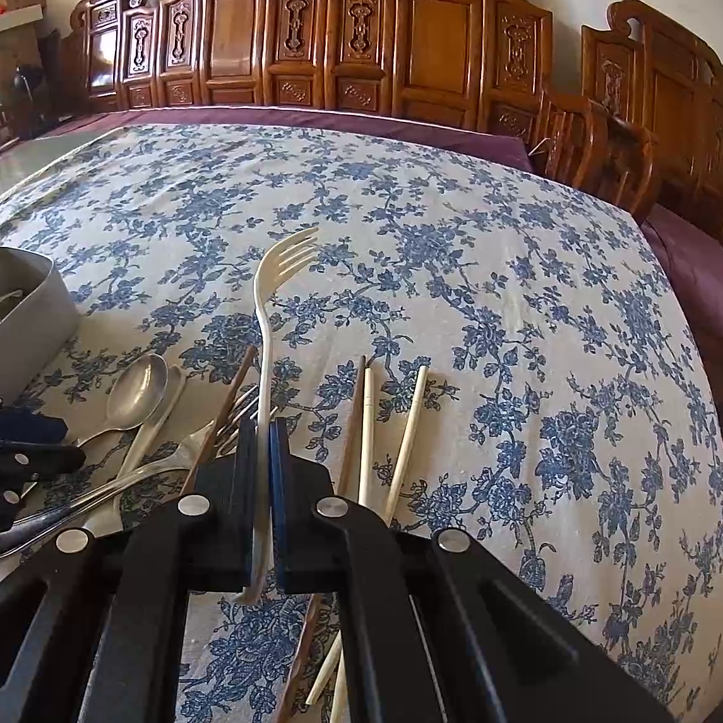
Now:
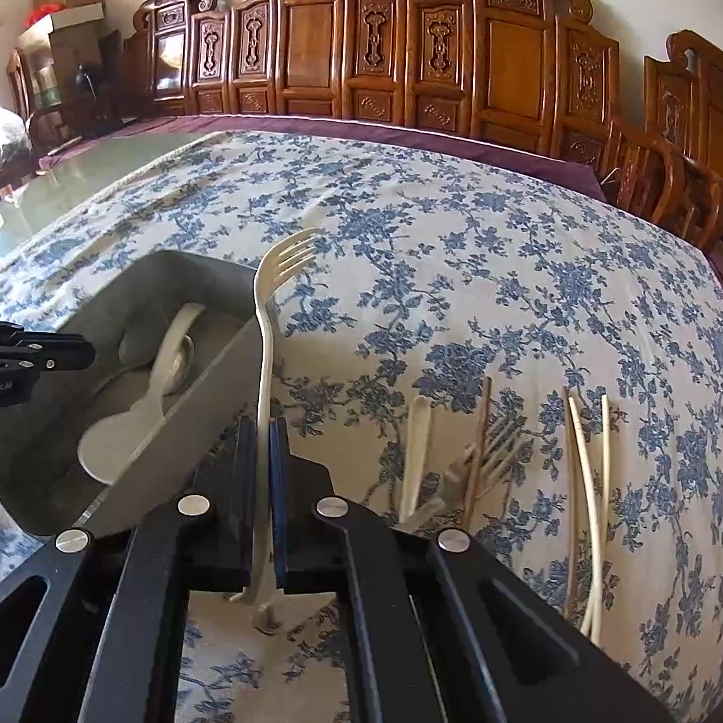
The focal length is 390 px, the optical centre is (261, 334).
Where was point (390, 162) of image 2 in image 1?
[263, 142]
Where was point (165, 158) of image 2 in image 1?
[62, 158]
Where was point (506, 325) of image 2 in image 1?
[311, 292]
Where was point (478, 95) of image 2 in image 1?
[399, 73]
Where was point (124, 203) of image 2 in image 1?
[14, 205]
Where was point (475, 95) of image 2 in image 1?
[396, 73]
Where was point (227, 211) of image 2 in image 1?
[89, 205]
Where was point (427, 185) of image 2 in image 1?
[289, 161]
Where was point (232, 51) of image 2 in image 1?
[159, 45]
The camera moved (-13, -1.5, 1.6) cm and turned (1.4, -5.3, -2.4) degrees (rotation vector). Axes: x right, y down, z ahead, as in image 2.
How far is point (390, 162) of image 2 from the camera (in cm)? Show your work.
Same point in image 1: (263, 142)
Lens distortion: too large to triangulate
Depth by eye ≈ 52.1 cm
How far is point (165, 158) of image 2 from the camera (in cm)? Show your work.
Same point in image 1: (62, 158)
Lens distortion: too large to triangulate
Depth by eye ≈ 64.4 cm
